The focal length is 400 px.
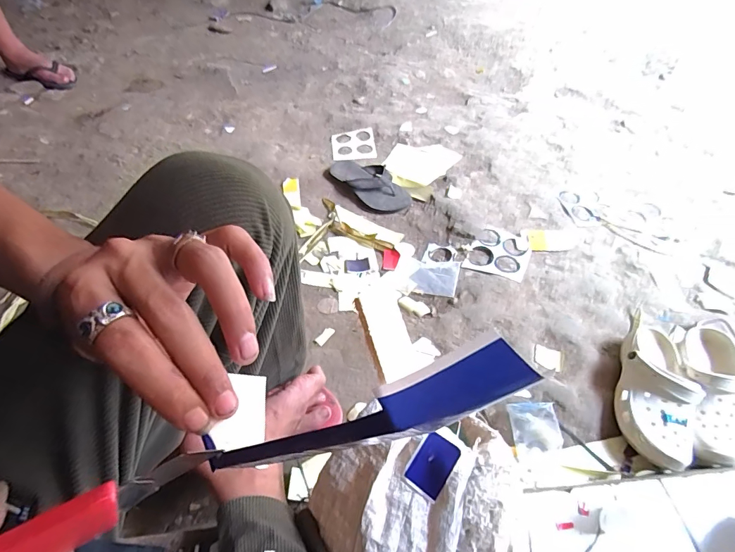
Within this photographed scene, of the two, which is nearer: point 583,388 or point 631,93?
point 583,388

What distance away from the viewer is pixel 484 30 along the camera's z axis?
1687 millimetres

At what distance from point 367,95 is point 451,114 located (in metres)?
0.306

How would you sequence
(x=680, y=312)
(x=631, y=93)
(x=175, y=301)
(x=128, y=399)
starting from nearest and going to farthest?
1. (x=175, y=301)
2. (x=128, y=399)
3. (x=680, y=312)
4. (x=631, y=93)

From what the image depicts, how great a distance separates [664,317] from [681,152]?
2.077 feet

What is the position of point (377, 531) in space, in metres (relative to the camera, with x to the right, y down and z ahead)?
(0.010, 0.247, 0.386)

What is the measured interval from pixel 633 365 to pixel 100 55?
6.397ft

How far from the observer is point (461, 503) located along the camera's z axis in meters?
0.385

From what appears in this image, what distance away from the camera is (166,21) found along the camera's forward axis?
171.3cm

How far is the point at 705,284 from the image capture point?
85.7 cm

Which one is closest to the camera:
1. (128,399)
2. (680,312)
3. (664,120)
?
(128,399)

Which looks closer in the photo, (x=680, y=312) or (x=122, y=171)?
(x=680, y=312)

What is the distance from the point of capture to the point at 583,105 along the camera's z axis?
4.439 feet

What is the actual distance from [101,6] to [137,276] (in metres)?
2.215

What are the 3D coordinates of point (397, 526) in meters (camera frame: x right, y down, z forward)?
(0.029, 0.242, 0.387)

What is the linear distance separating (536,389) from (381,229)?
51.5cm

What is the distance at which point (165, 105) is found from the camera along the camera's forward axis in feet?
4.494

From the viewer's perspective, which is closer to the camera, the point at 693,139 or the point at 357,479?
the point at 357,479

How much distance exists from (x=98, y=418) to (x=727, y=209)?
133.7 centimetres

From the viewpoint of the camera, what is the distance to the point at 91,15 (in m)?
1.711

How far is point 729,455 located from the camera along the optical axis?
60.0cm

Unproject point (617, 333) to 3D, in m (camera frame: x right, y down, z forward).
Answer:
(0.482, 0.111, 0.772)

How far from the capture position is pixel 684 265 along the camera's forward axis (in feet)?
2.921
